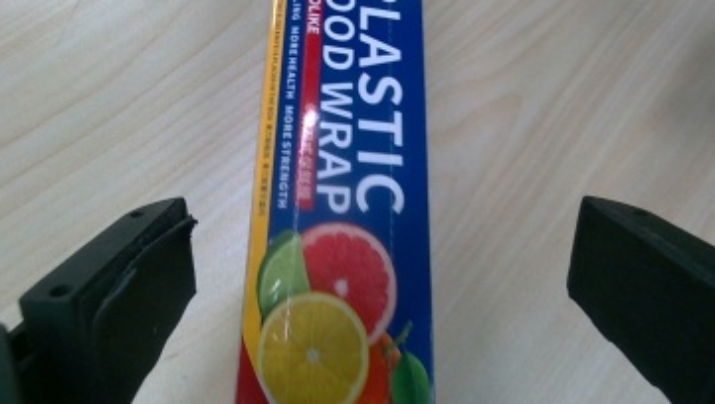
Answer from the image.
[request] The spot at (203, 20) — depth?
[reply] Somewhere near 18.4cm.
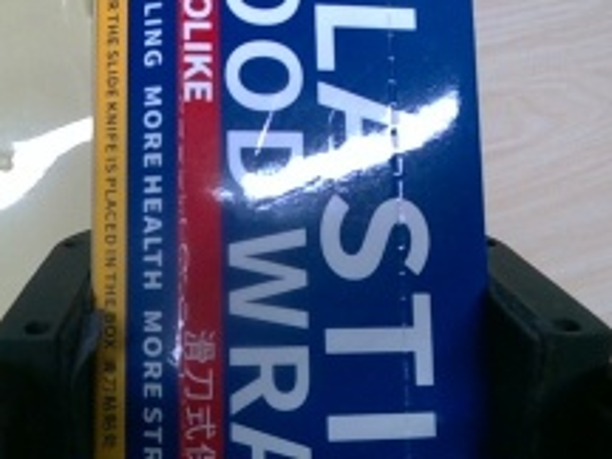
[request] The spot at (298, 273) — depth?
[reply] Somewhere near 8.4cm.
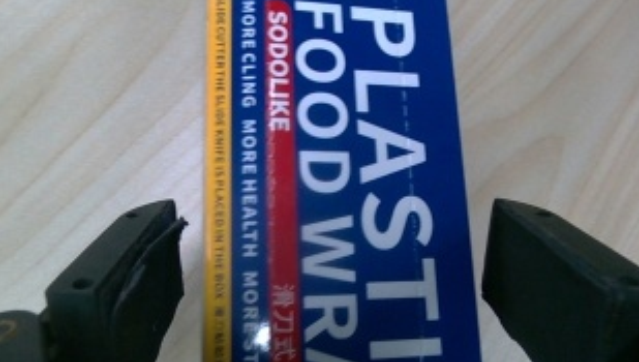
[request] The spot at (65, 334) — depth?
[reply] Somewhere near 5.9cm.
